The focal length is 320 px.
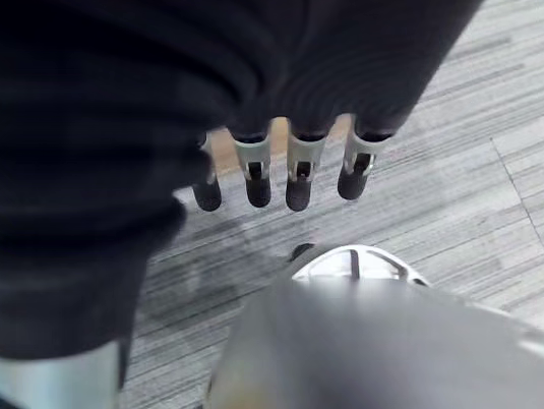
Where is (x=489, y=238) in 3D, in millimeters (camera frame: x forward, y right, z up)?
(606, 400, -64)

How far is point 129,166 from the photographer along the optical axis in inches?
2.39

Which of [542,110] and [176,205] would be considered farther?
[542,110]

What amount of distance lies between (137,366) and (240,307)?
0.21 meters

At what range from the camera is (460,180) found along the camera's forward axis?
62.0 cm

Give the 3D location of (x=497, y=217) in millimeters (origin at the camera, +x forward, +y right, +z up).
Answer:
(612, 417, -25)

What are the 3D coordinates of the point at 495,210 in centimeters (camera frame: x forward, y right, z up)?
(61.4, 41.4, -1.2)

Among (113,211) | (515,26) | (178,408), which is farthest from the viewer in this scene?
(515,26)

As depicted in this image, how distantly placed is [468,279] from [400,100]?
610mm

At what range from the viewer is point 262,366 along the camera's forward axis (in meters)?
0.12

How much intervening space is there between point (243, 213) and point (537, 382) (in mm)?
504

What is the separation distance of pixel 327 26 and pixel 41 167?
2.35 inches

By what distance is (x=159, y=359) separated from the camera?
54.5 cm

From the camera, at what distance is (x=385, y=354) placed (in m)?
0.13

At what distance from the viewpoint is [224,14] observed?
58 mm

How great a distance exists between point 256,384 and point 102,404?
52mm

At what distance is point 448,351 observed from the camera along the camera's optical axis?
0.501 feet

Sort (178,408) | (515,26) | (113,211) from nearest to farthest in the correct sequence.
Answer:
1. (113,211)
2. (178,408)
3. (515,26)

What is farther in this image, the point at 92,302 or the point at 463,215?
the point at 463,215

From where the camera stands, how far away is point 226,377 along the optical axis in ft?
0.42

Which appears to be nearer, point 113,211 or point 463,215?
point 113,211

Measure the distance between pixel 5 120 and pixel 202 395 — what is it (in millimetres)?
613

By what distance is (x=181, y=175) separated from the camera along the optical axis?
3.09 inches
